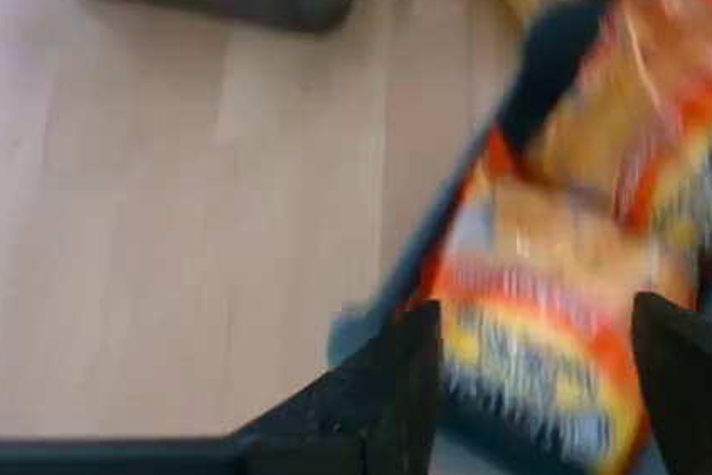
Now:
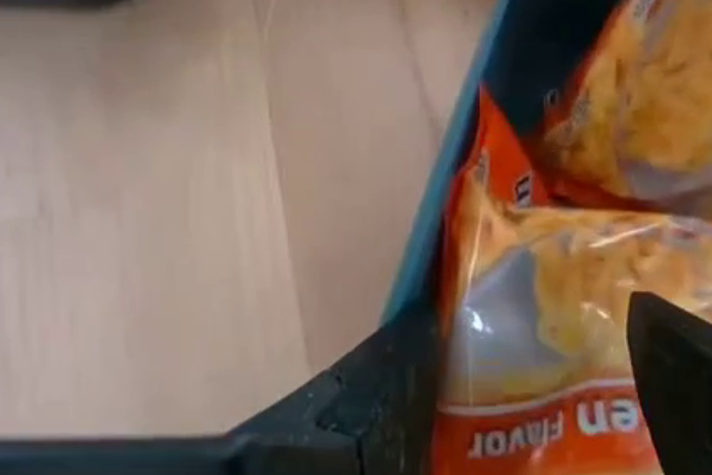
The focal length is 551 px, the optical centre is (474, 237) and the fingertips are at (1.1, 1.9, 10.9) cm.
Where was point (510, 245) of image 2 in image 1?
[489, 194]
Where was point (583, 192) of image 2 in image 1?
[533, 174]
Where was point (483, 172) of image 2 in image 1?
[485, 161]
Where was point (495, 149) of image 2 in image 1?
[493, 152]
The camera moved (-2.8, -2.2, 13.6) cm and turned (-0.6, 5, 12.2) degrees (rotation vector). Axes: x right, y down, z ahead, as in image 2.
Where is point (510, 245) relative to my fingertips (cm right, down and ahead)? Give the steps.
In image 1: (489, 194)
Lens distortion: small
Without the rotation = (489, 194) rotated by (0.6, -5, -12.2) degrees = (431, 191)
Disparity in x = 431 - 510 = -79 px
Pixels from centre = 431 - 474 = -43 px
Depth = (focal length * move right - pixels from centre * move ahead) / disparity = (551 * (-2.8) - (-43) * 13.6) / (-79) = (-1542.8 - (-584.8)) / (-79) = -958 / (-79) = 12.1 cm
Right of the camera = (x - centre x) * depth / focal length = (510 - 474) * 12.1 / 551 = 0.8 cm
Down from the camera = (y - centre y) * depth / focal length = (245 - 237) * 12.1 / 551 = 0.2 cm
Offset = (right, down, depth) - fingertips = (0.8, 0.2, 12.1) - (1.1, 1.9, 10.9) = (-0.3, -1.7, 1.2) cm
Is that point where the fingertips would close? no
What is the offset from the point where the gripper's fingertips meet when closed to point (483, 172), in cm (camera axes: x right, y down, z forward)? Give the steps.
In image 1: (485, 161)
Lens distortion: small
Without the rotation = (485, 161) rotated by (0.6, -5, -12.2) degrees = (420, 159)
Disparity in x = 420 - 483 = -63 px
Pixels from centre = 420 - 474 = -54 px
Depth = (focal length * move right - pixels from centre * move ahead) / disparity = (551 * (-2.8) - (-54) * 13.6) / (-63) = (-1542.8 - (-734.4)) / (-63) = -808.4 / (-63) = 12.8 cm
Right of the camera = (x - centre x) * depth / focal length = (483 - 474) * 12.8 / 551 = 0.2 cm
Down from the camera = (y - centre y) * depth / focal length = (172 - 237) * 12.8 / 551 = -1.5 cm
Offset = (right, down, depth) - fingertips = (0.2, -1.5, 12.8) - (1.1, 1.9, 10.9) = (-0.9, -3.4, 1.9) cm
Is that point where the fingertips would close? no
